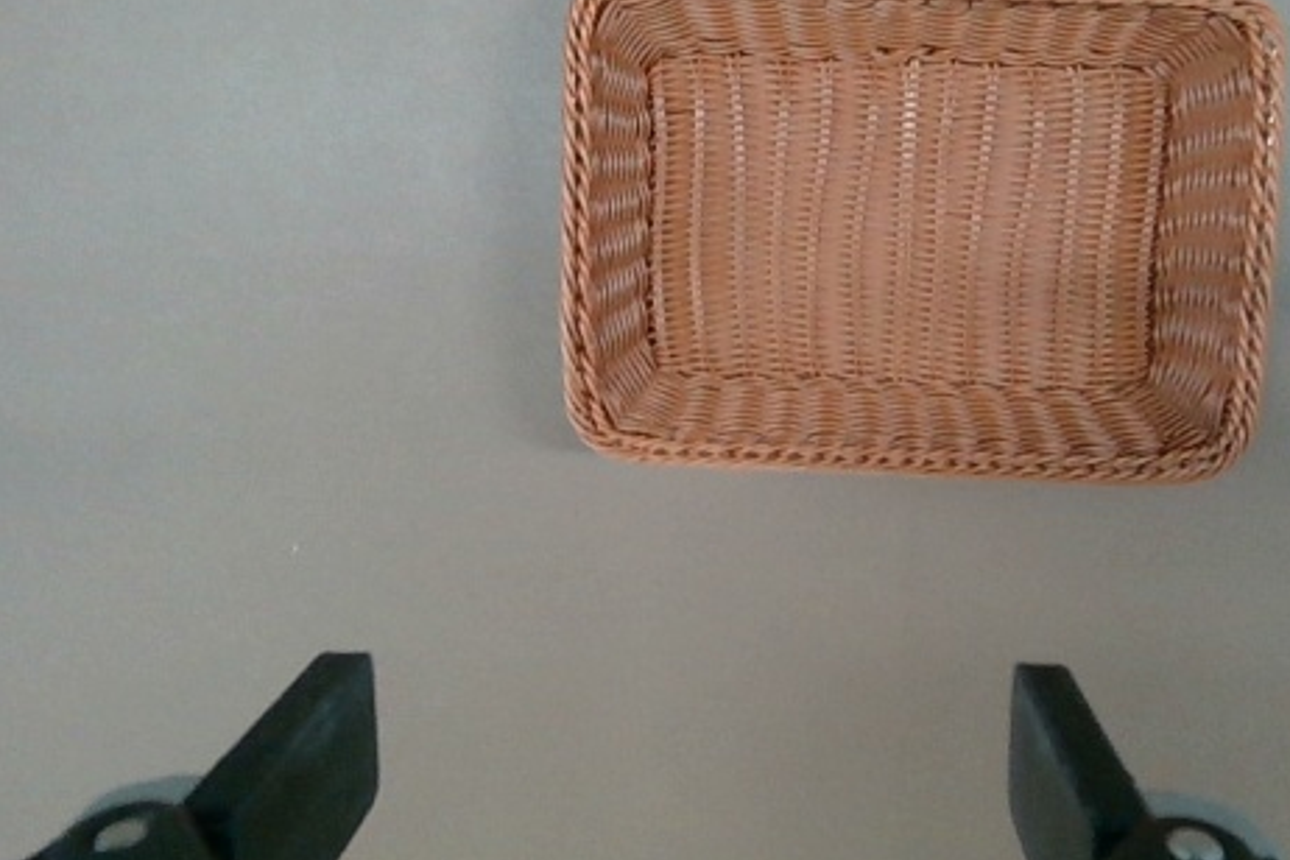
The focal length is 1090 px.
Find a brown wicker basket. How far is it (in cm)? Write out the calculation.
Location: (925, 219)
Opposite edges: (566, 203), (1274, 235)
Apparent size = sqrt((1274 - 566)^2 + (235 - 203)^2) = 709 px
Real size ≈ 34.5 cm
Depth = focal length * real size / apparent size = 1090 * 34.5 / 709 = 53.0 cm
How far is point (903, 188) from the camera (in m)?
0.58
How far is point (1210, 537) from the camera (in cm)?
60.4
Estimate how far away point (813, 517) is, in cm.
60.6
